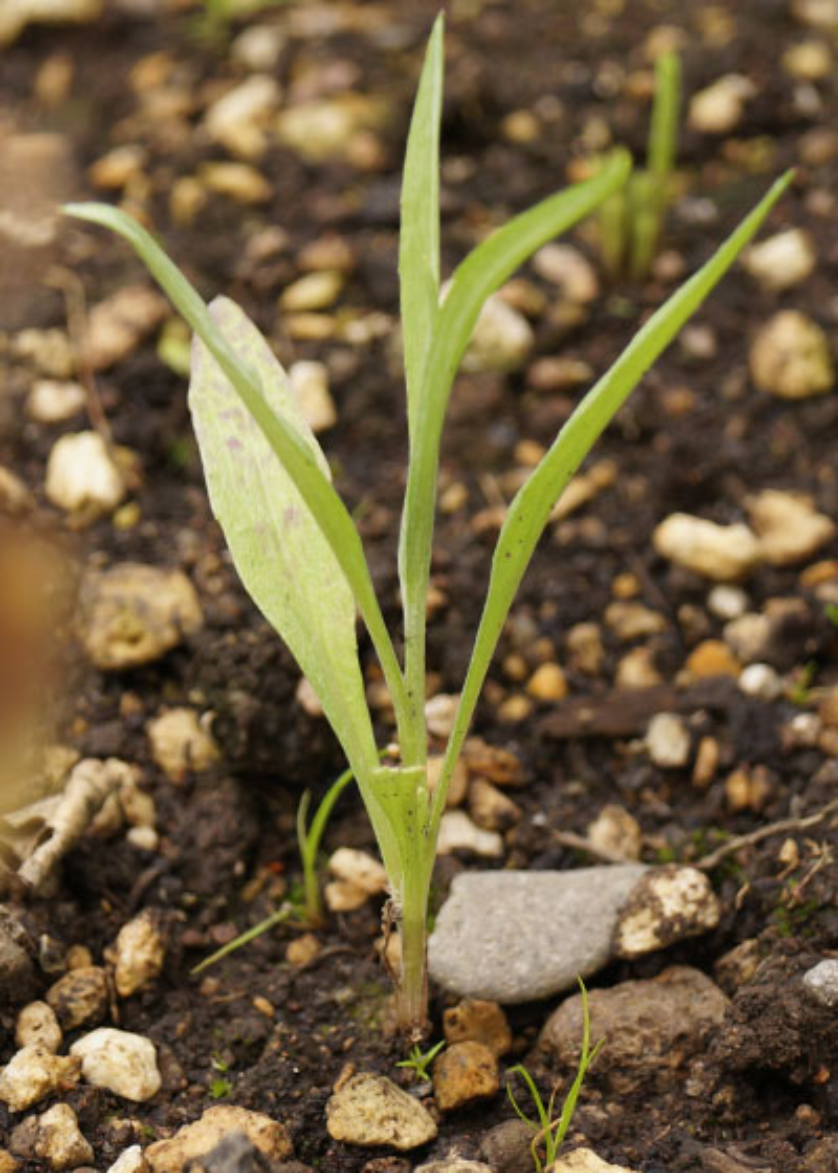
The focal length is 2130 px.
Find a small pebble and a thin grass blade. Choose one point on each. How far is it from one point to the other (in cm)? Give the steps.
Small pebble: pixel (118, 1063), depth ≈ 29.9 cm
Thin grass blade: pixel (570, 455), depth ≈ 27.0 cm
Gap across the image ≈ 10.4 cm
Depth gap = 29.9 − 27.0 = 2.9 cm
Total distance = √(gap across the image² + depth gap²) = √(10.4² + 2.9²) = 10.8 cm
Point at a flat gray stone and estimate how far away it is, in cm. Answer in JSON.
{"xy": [526, 931], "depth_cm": 31.6}
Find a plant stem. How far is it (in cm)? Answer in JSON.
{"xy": [413, 968], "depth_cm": 30.2}
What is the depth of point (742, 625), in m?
0.372
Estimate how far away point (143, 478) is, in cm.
39.6
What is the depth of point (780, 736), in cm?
34.9
